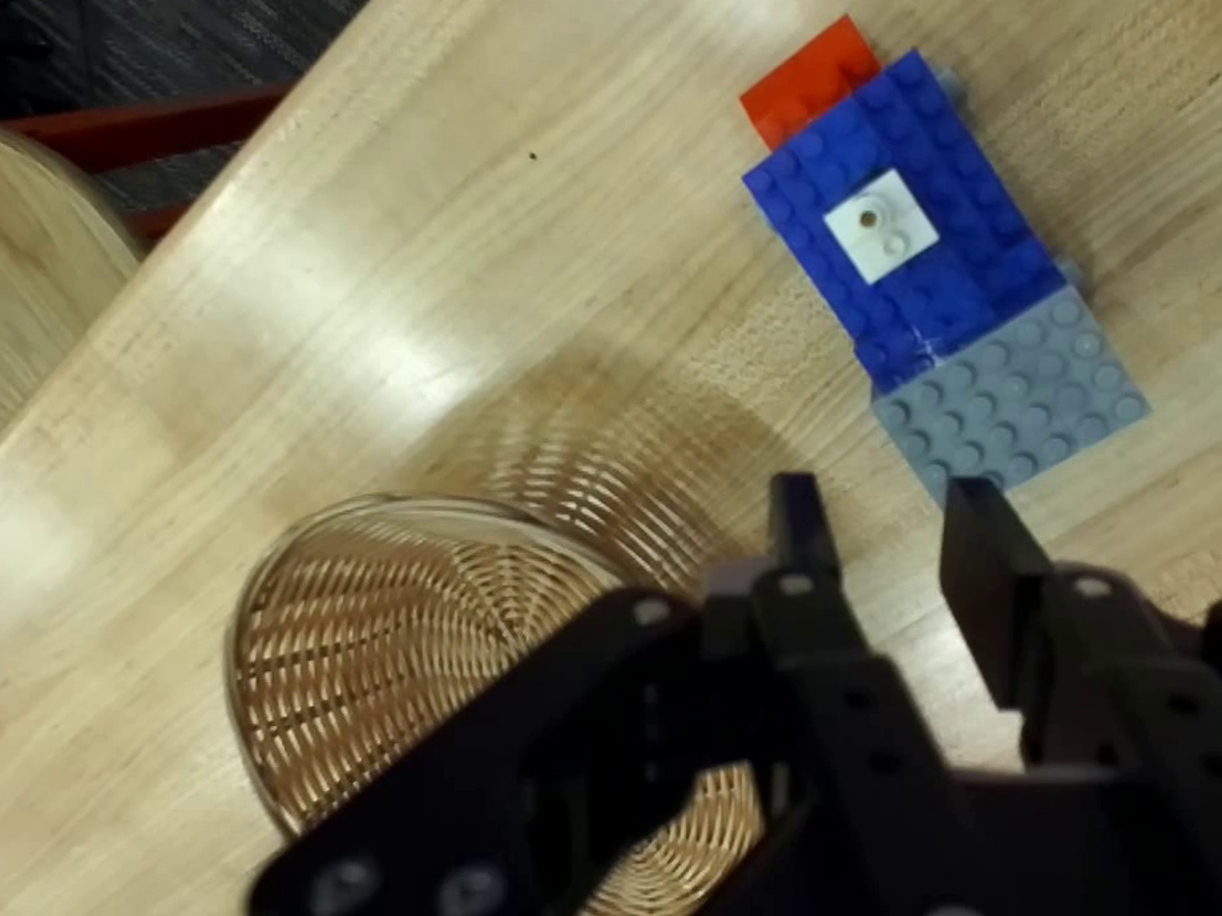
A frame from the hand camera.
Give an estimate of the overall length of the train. It measures roughly 11.5 centimeters.
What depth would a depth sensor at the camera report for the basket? 32.1 centimeters or so.
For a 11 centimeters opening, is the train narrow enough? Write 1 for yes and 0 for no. 1
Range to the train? I'd say 19.0 centimeters.
